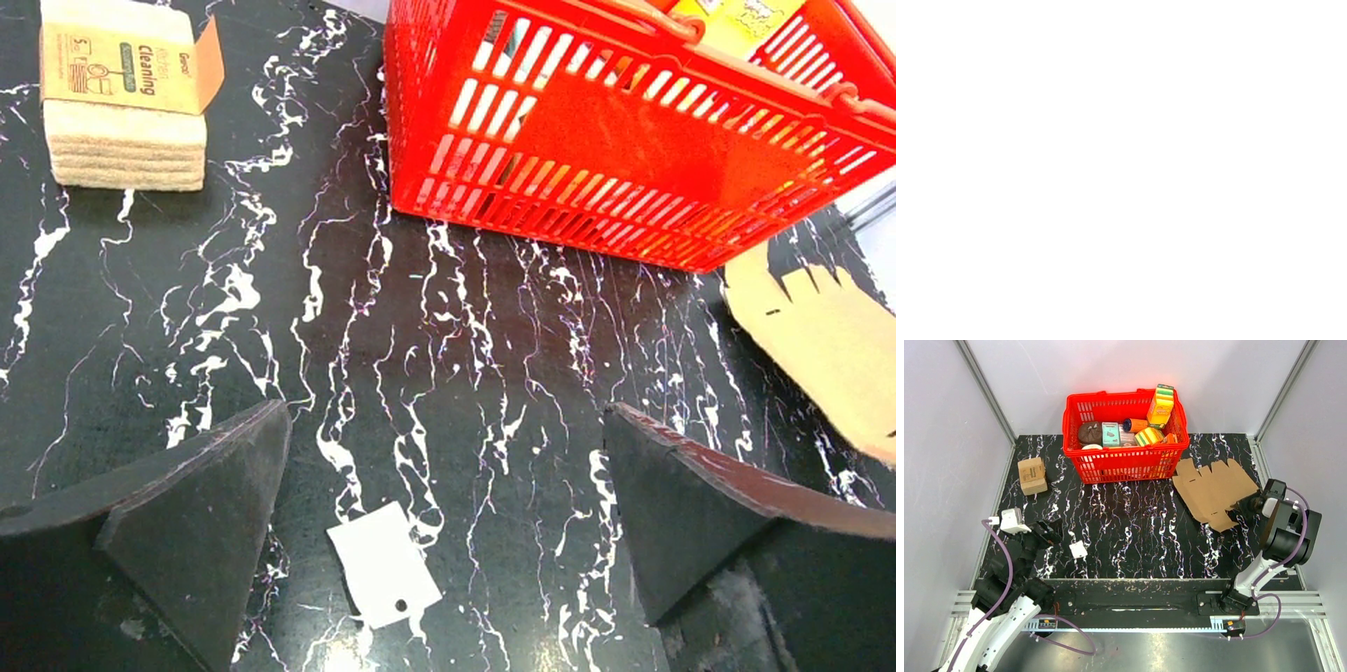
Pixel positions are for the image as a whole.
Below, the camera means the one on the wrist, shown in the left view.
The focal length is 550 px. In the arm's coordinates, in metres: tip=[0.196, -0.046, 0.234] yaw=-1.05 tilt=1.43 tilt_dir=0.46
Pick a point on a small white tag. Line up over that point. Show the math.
Small white tag: pixel (385, 567)
Where the gripper would land: (306, 555)
Error right in the picture ≈ 0.049 m
Error up in the picture ≈ -0.004 m
Picture right, in the arm's axes = (cos(yaw), sin(yaw)) = (cos(-1.05), sin(-1.05)) = (0.498, -0.867)
Picture up, in the arm's axes = (-sin(yaw), cos(yaw)) = (0.867, 0.498)
Move = error right * picture right + error up * picture up = 0.049 * (0.498, -0.867) + (-0.004) * (0.867, 0.498) = (0.021, -0.044) m
Target = tip + move = (0.196, -0.046) + (0.021, -0.044) = (0.217, -0.090) m
Distance to move = sqrt(0.021^2 + (-0.044)^2) = 0.049 m
Lined up before moving (within 0.02 m)? 0.049 >= 0.02, so no
